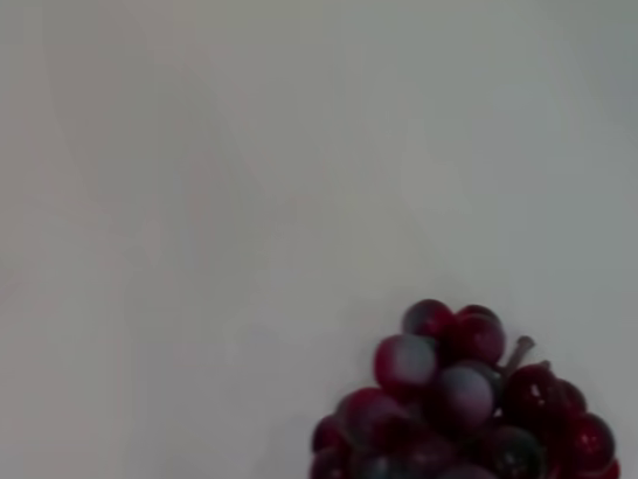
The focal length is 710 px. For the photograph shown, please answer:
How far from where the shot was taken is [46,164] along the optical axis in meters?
0.336

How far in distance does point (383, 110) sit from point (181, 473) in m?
0.182

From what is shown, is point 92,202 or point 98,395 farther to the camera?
point 92,202

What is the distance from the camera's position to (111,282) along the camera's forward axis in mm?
302

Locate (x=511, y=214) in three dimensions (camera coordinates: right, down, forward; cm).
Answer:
(8.1, -1.1, 30.1)

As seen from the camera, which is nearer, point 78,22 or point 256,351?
point 256,351

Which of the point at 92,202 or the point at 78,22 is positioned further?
the point at 78,22

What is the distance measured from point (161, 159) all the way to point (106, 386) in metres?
0.109

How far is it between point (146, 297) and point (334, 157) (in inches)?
4.08

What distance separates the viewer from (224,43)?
364 mm

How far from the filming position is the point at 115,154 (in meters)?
0.335

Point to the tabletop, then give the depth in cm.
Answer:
(182,203), 31.8 cm

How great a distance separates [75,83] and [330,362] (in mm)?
198

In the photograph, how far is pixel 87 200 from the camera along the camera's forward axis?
0.324 meters

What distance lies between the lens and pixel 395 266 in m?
0.293

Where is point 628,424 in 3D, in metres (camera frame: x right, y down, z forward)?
(0.110, 0.066, 0.256)

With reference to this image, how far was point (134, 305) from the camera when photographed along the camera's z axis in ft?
0.970

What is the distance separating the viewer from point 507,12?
356 millimetres
